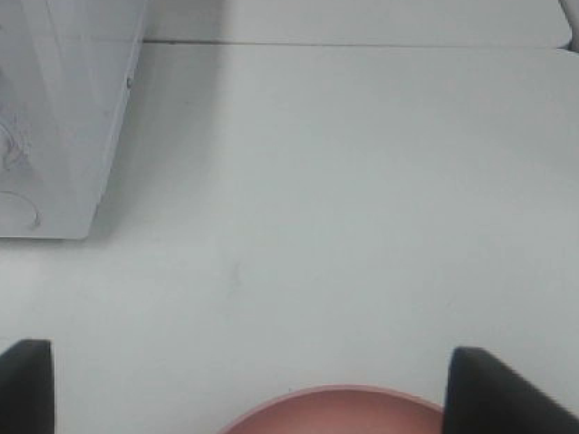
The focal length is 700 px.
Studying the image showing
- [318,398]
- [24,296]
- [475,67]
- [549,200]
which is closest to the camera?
[318,398]

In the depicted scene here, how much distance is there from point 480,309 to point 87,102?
0.283 m

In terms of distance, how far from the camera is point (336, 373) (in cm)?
41.9

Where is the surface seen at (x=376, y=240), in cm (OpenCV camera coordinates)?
(6.0, 1.6, 48.6)

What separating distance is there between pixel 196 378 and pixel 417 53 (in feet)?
1.195

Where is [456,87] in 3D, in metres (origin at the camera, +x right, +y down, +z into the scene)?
(0.141, -0.110, 0.598)

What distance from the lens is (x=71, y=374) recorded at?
1.351ft

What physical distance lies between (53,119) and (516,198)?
32.8cm

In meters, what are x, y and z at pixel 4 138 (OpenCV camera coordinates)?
(-0.158, -0.043, 0.381)

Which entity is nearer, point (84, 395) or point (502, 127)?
point (84, 395)

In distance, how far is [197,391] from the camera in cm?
40.8

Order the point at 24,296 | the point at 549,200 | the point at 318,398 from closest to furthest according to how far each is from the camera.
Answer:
the point at 318,398 < the point at 24,296 < the point at 549,200

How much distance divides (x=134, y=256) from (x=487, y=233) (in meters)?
0.245

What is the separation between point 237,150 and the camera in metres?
0.541

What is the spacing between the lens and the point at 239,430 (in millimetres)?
367

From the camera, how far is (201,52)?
620mm

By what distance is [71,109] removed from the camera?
40.5 cm

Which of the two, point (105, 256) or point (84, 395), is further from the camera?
point (105, 256)

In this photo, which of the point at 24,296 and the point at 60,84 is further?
the point at 24,296

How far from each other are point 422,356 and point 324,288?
75mm

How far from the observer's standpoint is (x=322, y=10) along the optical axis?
26.22 inches

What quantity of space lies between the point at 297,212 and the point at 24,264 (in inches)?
7.53

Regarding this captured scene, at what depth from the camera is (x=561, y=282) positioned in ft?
1.539
